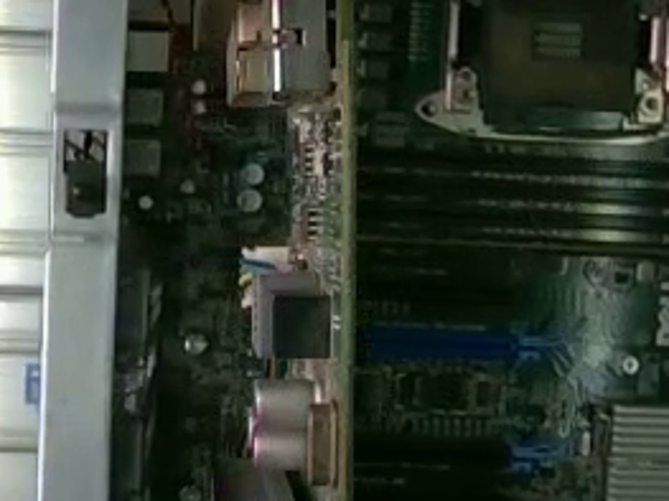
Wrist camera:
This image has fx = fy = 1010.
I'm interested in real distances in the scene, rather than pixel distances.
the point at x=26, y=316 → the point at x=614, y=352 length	22.8 cm
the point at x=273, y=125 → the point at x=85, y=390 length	17.5 cm
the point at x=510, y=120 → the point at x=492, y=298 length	6.7 cm
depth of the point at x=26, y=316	38.7 cm
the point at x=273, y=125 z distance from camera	37.7 cm
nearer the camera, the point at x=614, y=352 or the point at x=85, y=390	the point at x=85, y=390
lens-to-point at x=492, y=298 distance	38.9 cm
